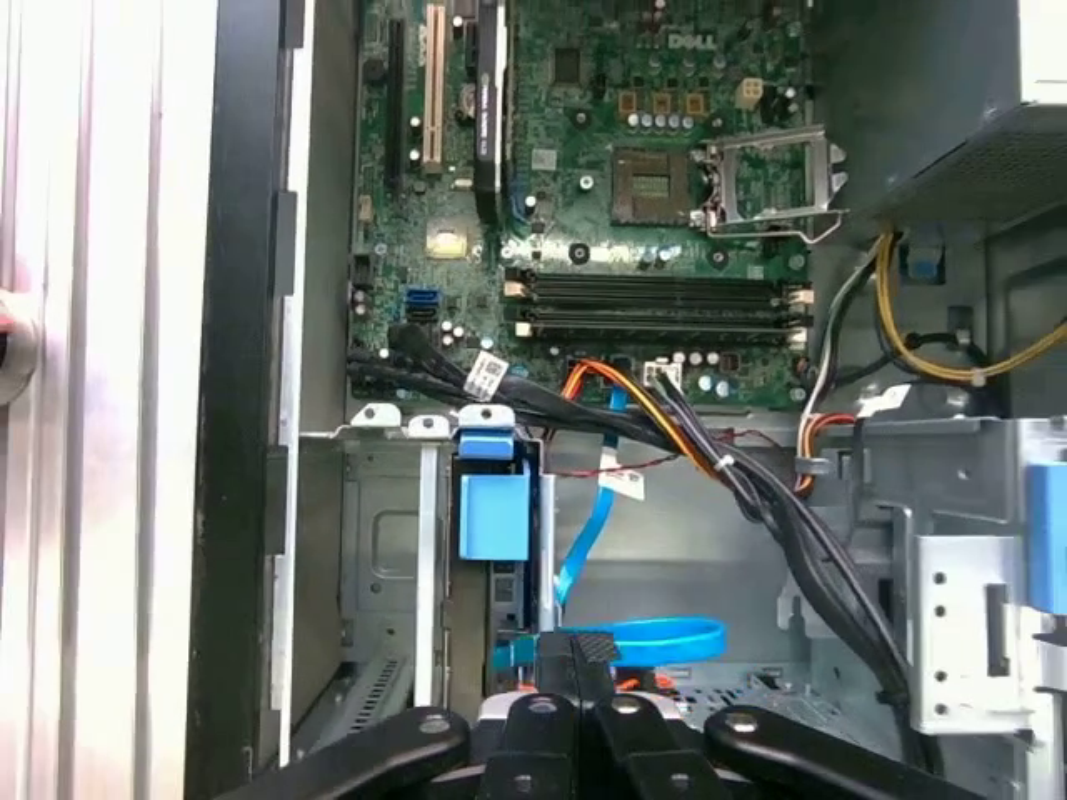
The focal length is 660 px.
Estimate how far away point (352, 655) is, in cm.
35.1
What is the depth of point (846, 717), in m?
0.313
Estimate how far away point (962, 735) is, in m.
0.225
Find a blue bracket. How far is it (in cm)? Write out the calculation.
Location: (1046, 479)
Endpoints: (1046, 464), (1046, 612)
Apparent size = 612 - 464 = 148 px
True size ≈ 4.5 cm
Distance from the camera = focal length * true size / apparent size = 660 * 4.5 / 148 = 20.1 cm
